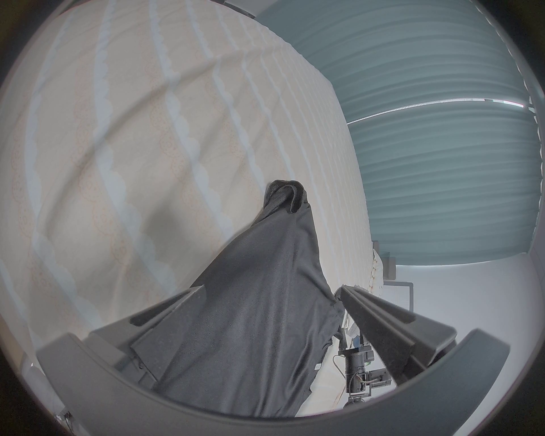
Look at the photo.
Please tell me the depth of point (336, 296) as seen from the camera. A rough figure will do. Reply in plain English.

Somewhere near 39 cm.

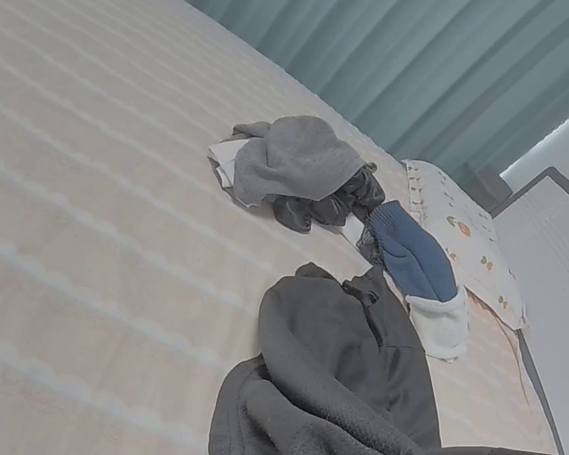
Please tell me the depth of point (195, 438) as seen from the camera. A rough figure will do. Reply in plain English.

Somewhere near 23 cm.

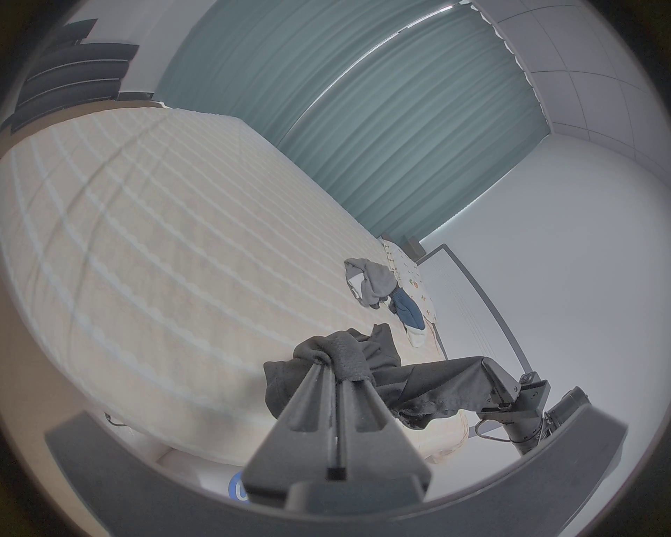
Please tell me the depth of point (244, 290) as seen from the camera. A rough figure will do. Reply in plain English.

Somewhere near 34 cm.

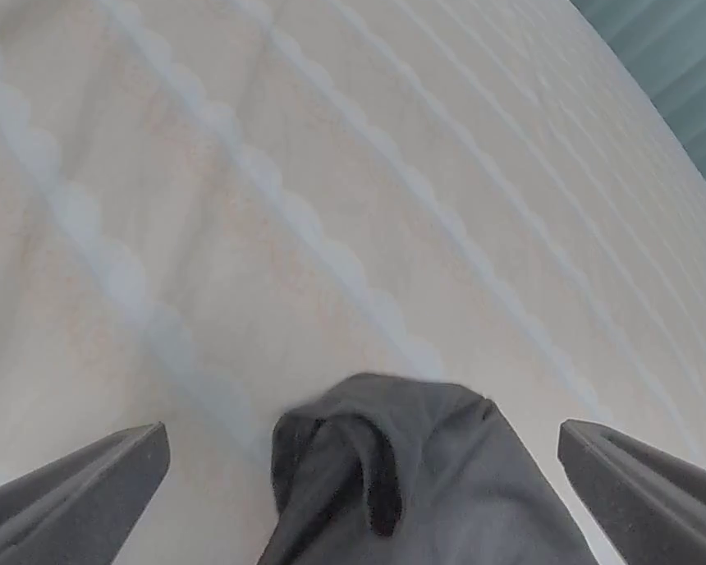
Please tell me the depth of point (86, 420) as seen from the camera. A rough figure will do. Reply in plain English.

Somewhere near 12 cm.

